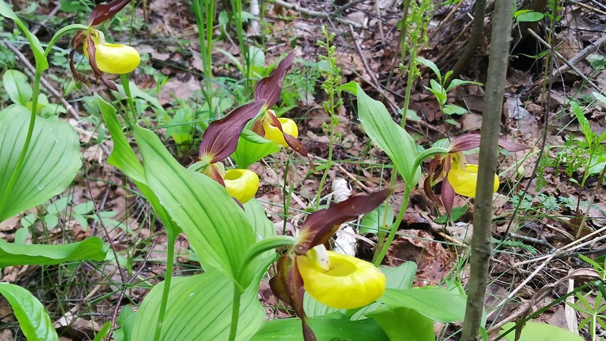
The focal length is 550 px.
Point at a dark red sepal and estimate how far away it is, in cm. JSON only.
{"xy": [334, 218], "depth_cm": 28.3}
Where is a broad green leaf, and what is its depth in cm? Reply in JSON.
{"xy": [197, 207], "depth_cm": 30.1}
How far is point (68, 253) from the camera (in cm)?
42.6
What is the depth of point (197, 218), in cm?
30.0
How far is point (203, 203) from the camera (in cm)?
30.3
